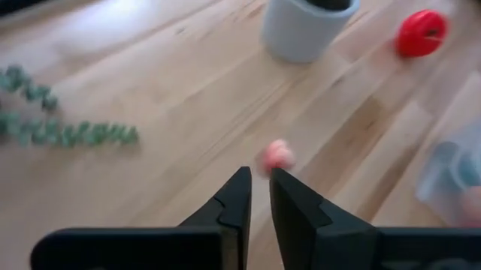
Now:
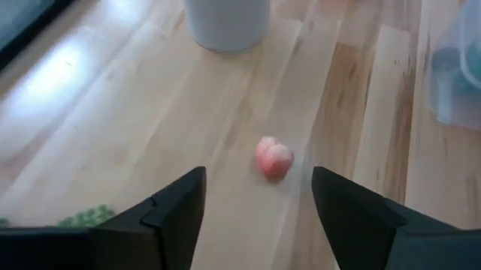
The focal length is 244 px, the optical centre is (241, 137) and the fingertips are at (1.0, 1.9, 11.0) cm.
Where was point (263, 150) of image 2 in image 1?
[273, 148]
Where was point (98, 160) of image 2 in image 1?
[143, 92]
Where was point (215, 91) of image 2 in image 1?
[257, 84]
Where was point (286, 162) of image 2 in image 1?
[287, 166]
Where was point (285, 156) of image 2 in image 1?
[288, 161]
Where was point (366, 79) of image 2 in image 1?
[377, 136]
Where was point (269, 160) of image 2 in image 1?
[275, 158]
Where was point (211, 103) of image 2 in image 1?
[250, 92]
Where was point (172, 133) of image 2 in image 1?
[209, 100]
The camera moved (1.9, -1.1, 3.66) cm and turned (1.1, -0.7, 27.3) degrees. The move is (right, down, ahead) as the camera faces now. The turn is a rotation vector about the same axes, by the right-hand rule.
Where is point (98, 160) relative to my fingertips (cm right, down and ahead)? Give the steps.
Match in image 1: (143, 92)
Lens distortion: small
Corrected for the turn = (143, 92) rotated by (-1.1, 0.7, -27.3) degrees = (138, 146)
Disparity in x = 138 − 98 = 40 px
Pixels from centre = 138 − 241 = -103 px
Depth = (focal length × move right − pixels from centre × move ahead) / disparity = (244 × 1.9 − (-103) × 3.66) / 40 = (463.6 − (-376.98)) / 40 = 840.58 / 40 = 21.0 cm
Right of the camera = (x − centre x) × depth / focal length = (98 − 241) × 21.0 / 244 = -12.3 cm
Down from the camera = (y − centre y) × depth / focal length = (160 − 137) × 21.0 / 244 = 2.0 cm
Offset = (right, down, depth) − fingertips = (-12.3, 2.0, 21.0) − (1.0, 1.9, 11.0) = (-13.3, 0.1, 10.0) cm
Between the fingers? no
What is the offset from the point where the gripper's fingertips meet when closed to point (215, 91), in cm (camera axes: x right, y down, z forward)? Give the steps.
Match in image 1: (257, 84)
Lens distortion: small
Corrected for the turn = (257, 84) rotated by (-1.1, 0.7, -27.3) degrees = (235, 87)
Disparity in x = 235 − 215 = 20 px
Pixels from centre = 235 − 241 = -6 px
Depth = (focal length × move right − pixels from centre × move ahead) / disparity = (244 × 1.9 − (-6) × 3.66) / 20 = (463.6 − (-21.96)) / 20 = 485.56 / 20 = 24.3 cm
Right of the camera = (x − centre x) × depth / focal length = (215 − 241) × 24.3 / 244 = -2.6 cm
Down from the camera = (y − centre y) × depth / focal length = (91 − 137) × 24.3 / 244 = -4.6 cm
Offset = (right, down, depth) − fingertips = (-2.6, -4.6, 24.3) − (1.0, 1.9, 11.0) = (-3.6, -6.5, 13.3) cm
Between the fingers? no
